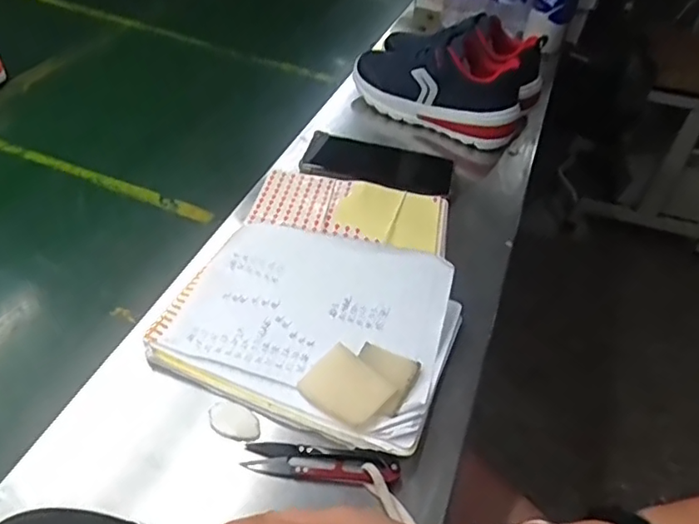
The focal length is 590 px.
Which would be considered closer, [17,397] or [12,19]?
[17,397]

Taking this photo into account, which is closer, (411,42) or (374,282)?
(374,282)

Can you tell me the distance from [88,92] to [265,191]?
341mm

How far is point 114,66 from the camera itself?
76.9 cm

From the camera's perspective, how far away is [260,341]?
0.457m

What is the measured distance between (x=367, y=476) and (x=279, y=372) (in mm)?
101

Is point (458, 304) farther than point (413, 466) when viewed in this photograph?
Yes

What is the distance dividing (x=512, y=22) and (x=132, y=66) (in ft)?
2.048

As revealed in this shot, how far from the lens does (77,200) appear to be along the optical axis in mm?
625

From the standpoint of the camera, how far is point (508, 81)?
0.665 meters

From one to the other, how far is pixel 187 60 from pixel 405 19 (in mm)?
399

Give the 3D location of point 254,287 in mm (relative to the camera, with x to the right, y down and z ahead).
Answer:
(-79, 21, 493)

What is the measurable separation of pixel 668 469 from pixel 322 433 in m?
1.260

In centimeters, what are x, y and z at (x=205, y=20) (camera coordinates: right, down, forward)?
(-27.7, -46.4, 113.6)

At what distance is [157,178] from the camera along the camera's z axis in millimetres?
808

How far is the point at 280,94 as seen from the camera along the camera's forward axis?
86.5cm

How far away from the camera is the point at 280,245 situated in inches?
20.27

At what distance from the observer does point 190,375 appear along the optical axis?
0.429 meters

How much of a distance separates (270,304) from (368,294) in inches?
3.15

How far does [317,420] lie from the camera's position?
410 mm

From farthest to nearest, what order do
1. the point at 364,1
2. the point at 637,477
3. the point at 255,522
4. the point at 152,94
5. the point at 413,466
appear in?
the point at 637,477 → the point at 364,1 → the point at 152,94 → the point at 413,466 → the point at 255,522

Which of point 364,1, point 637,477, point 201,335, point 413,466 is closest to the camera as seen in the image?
point 413,466

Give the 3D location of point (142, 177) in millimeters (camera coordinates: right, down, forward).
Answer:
(-282, -115, 805)
